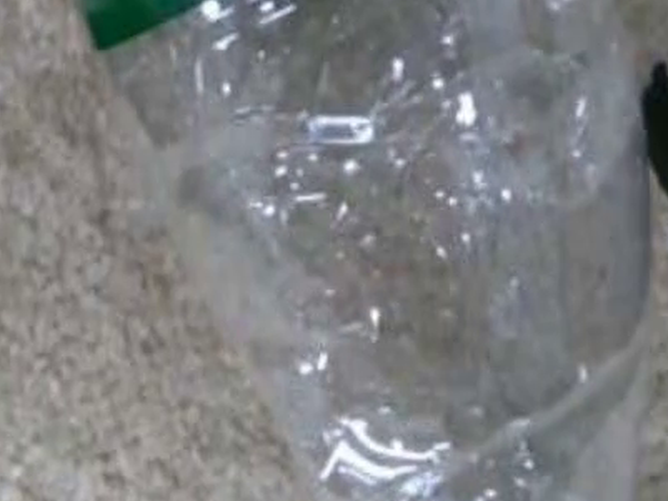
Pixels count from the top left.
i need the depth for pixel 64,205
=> 139 millimeters
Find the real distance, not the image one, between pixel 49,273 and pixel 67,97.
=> 24 millimeters
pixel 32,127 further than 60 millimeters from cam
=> yep
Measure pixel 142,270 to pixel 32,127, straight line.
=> 27 millimeters
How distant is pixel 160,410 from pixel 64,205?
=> 32 millimeters
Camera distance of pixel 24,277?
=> 142 millimeters
